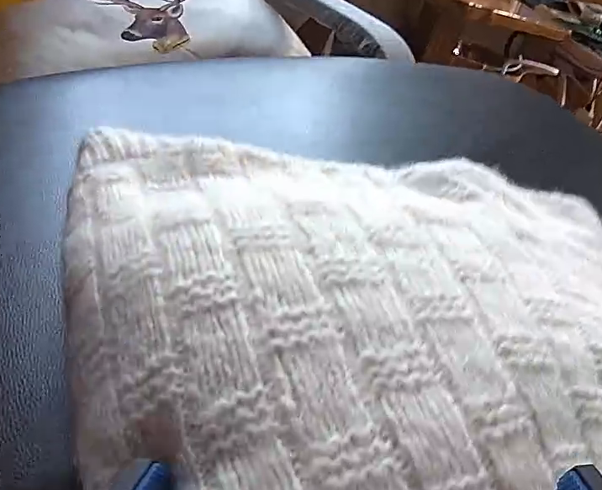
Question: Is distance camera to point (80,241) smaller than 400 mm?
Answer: yes

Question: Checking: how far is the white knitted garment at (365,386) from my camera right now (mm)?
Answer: 127 mm

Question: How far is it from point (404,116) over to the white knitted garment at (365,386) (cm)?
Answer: 38.4 cm

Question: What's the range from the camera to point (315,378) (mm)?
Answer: 127 mm

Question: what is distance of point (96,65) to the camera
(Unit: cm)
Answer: 65.6 cm

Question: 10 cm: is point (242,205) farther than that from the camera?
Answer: yes

